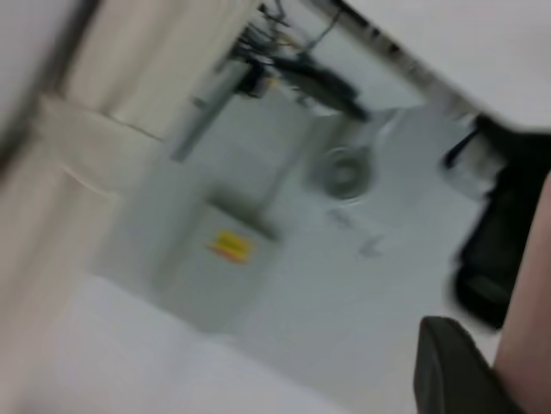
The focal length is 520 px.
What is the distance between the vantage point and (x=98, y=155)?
2.585 ft

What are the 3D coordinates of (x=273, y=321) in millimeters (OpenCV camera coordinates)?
(17, 726, 3463)

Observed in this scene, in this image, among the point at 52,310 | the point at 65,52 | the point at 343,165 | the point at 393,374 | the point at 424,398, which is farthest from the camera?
the point at 393,374

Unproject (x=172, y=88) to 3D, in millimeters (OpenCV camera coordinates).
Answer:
(-152, -190, 812)

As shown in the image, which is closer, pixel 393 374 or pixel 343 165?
pixel 343 165

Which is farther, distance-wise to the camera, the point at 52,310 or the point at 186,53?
the point at 52,310

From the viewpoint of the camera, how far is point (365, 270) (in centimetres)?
341.3

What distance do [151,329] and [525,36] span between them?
325.2 cm

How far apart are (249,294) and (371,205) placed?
973 mm

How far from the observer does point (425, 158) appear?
3.225m

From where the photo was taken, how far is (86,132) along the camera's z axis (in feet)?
2.529

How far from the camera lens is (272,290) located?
11.222 ft

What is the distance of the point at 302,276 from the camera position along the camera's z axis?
3409 millimetres

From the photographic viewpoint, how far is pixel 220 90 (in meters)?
1.794

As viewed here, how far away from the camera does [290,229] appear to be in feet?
10.985

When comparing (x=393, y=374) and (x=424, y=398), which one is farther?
(x=393, y=374)

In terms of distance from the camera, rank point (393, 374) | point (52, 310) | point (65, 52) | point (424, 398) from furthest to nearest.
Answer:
point (393, 374) → point (52, 310) → point (65, 52) → point (424, 398)

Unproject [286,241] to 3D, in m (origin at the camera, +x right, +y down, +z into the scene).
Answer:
(0.100, 0.196, 3.361)

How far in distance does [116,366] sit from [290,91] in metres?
2.109

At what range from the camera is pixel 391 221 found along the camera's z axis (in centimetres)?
329.8

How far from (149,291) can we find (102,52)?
110.58 inches

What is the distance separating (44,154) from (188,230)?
2.566 meters

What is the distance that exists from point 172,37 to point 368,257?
280.5 centimetres
